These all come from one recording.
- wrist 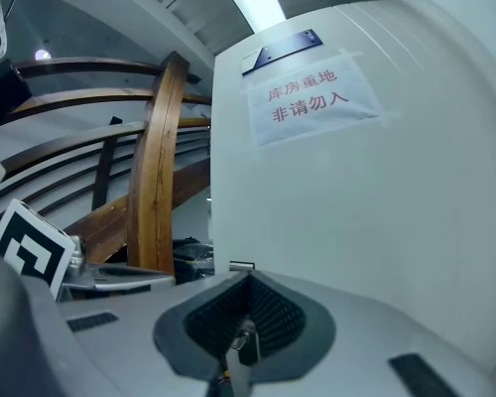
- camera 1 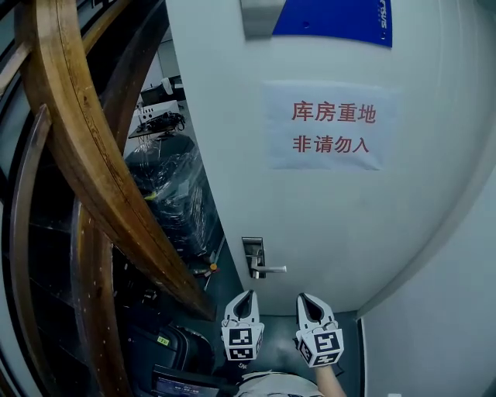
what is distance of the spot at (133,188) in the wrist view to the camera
Approximately 53.8 cm
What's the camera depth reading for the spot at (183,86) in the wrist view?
Approximately 73.2 cm
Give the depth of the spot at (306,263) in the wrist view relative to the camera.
Approximately 27.3 cm
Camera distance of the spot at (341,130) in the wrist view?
Approximately 26.5 cm
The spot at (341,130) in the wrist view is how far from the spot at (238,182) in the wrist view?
Approximately 26.6 cm
